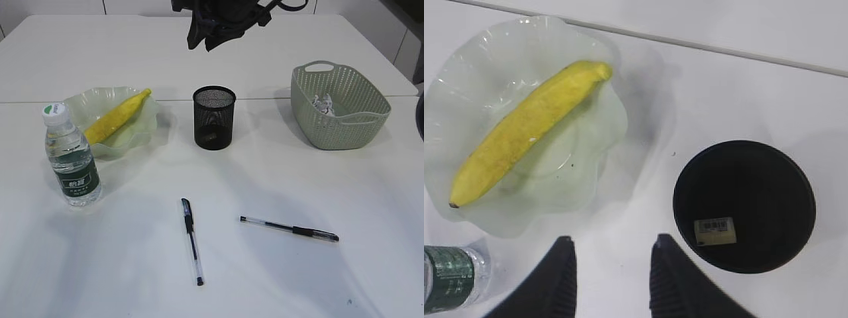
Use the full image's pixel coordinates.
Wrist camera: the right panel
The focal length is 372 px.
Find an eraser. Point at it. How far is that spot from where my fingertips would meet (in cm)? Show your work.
Where the fingertips would meet: at (610, 245), depth ≈ 12.1 cm
Eraser: at (717, 231), depth ≈ 30.8 cm
Ahead = object depth - fingertip depth = 30.8 - 12.1 = 18.7 cm
Right of the fingertips ≈ 8.6 cm
Down from the fingertips ≈ 2.7 cm
Distance = √(ahead² + right² + down²) = √(18.7² + 8.6² + 2.7²) = 20.8 cm
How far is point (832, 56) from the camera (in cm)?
33.5
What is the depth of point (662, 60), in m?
0.384
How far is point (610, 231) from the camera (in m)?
0.357
